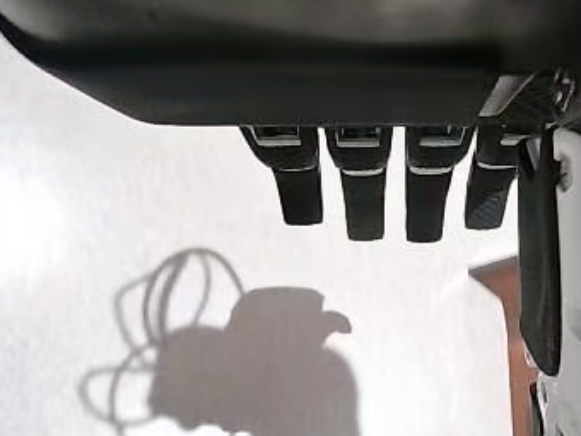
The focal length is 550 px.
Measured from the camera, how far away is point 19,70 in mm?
557

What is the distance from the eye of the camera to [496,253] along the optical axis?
54.0 centimetres

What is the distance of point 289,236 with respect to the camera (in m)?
0.53

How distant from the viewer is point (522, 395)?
0.49m
